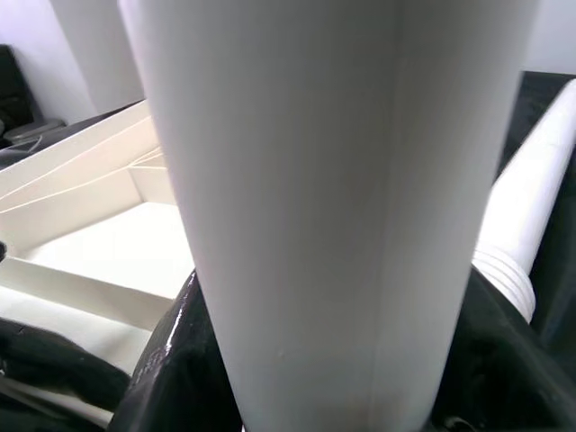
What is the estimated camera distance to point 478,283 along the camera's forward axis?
69mm

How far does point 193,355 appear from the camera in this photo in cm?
5.7

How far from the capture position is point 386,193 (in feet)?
0.178

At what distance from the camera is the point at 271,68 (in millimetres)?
48

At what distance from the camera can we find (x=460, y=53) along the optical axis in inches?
1.80

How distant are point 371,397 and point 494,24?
5.4 centimetres

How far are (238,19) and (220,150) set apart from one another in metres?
0.019

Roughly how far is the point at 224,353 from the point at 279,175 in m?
0.031

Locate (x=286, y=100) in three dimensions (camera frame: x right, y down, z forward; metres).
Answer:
(0.000, -0.015, 0.049)

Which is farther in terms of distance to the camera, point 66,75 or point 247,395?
point 66,75

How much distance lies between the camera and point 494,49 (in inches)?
1.81

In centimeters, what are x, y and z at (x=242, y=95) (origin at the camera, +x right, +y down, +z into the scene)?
(-0.6, -1.6, 5.0)

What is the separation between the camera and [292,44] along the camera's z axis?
0.044 metres

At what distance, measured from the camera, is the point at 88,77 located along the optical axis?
2.775ft

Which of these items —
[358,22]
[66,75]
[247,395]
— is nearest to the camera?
[358,22]

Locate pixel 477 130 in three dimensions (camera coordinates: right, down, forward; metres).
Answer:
(0.027, -0.012, 0.052)

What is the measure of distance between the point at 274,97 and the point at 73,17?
3.231 ft

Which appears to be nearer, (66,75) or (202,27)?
(202,27)

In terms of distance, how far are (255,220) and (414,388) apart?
0.121ft

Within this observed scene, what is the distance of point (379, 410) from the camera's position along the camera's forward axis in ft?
0.189

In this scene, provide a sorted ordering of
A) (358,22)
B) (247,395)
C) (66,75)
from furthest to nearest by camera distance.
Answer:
1. (66,75)
2. (247,395)
3. (358,22)
